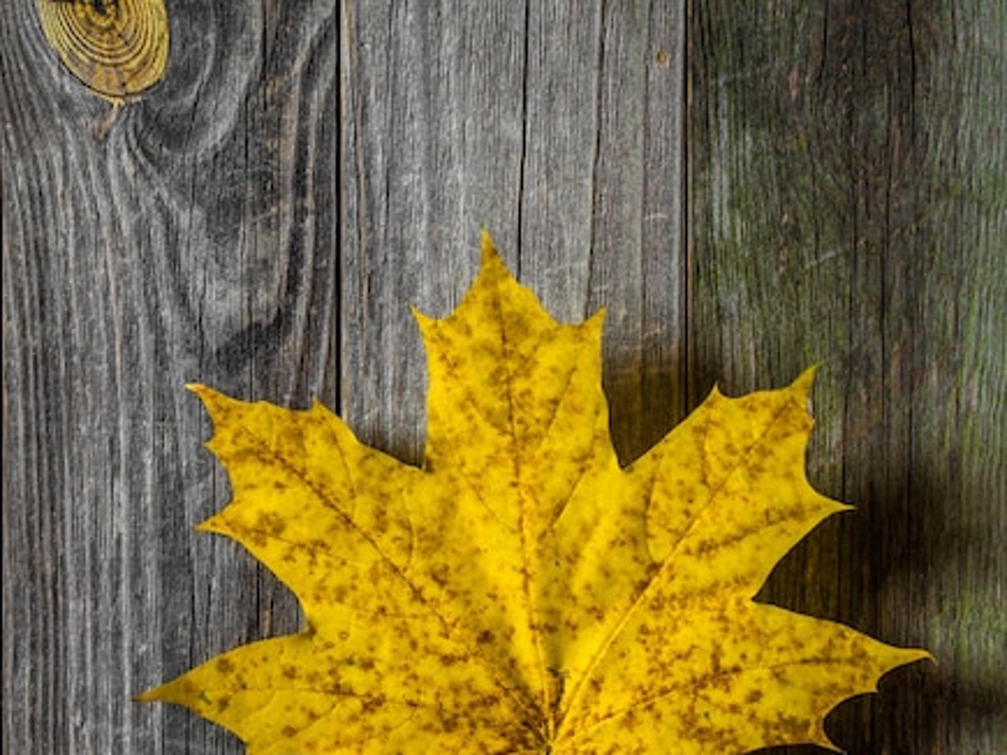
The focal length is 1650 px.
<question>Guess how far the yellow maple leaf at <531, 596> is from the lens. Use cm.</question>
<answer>~34.9cm.</answer>
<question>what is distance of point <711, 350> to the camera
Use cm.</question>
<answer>~37.5cm.</answer>
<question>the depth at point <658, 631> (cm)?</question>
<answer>~34.6cm.</answer>
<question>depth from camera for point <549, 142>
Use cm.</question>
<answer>~37.6cm.</answer>
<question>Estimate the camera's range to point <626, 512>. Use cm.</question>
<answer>~34.5cm.</answer>
